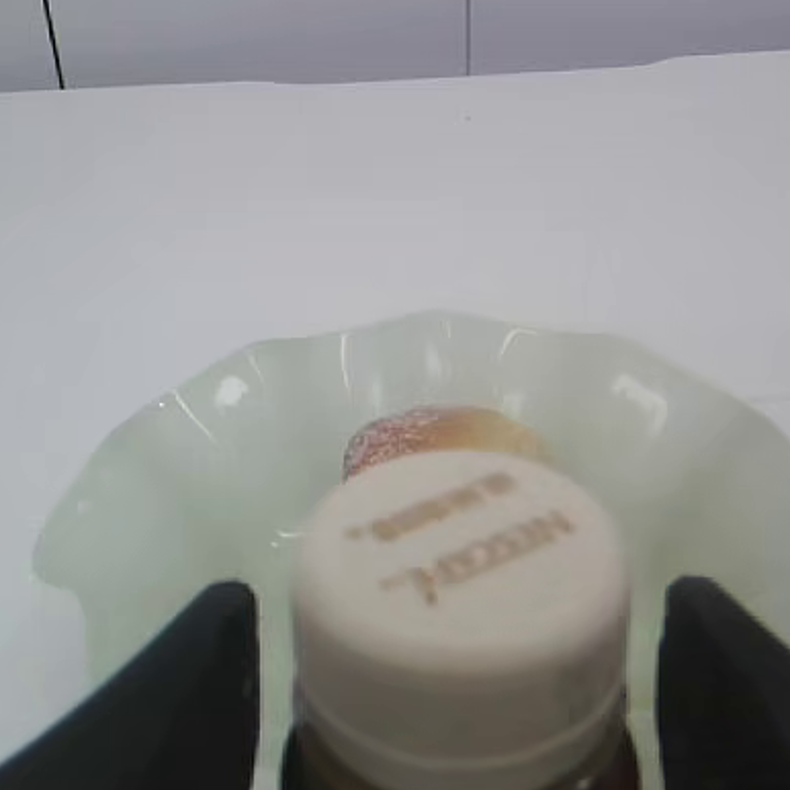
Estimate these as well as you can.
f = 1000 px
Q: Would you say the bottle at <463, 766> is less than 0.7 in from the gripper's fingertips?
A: No
